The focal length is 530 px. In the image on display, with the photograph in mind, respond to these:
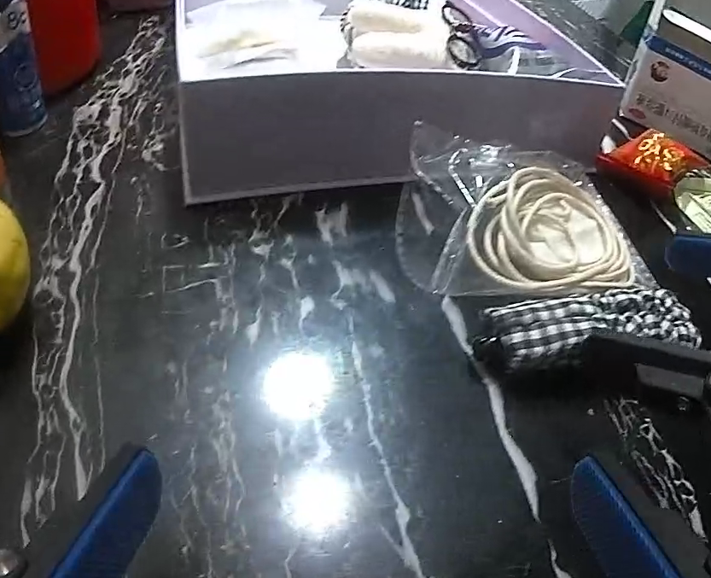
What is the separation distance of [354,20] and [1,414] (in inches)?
9.20

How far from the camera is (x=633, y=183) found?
0.268 m

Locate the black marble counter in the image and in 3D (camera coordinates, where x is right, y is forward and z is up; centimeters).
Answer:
(228, 373), at (-4.1, 16.6, -2.7)

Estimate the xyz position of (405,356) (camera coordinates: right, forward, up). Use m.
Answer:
(0.017, 0.178, -0.023)

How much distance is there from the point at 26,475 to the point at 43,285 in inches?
3.08

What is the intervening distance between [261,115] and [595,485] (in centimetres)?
17.1

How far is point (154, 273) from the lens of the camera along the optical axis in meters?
0.189

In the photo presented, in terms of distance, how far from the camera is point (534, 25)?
0.296 metres

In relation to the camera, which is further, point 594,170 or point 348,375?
point 594,170

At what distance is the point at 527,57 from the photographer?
0.246 m

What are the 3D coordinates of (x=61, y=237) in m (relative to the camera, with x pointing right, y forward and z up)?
(-0.124, 0.196, 0.022)

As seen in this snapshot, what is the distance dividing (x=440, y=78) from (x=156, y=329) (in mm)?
150

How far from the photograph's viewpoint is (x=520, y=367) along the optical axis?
0.551ft

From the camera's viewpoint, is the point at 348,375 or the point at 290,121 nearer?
the point at 348,375

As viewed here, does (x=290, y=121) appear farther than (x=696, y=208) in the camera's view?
No

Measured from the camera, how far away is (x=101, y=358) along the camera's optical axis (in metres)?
0.162

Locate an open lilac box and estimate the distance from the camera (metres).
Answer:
(390, 125), 0.217 metres

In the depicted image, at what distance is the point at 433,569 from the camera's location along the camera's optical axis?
0.131m

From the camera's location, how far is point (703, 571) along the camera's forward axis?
0.061 meters
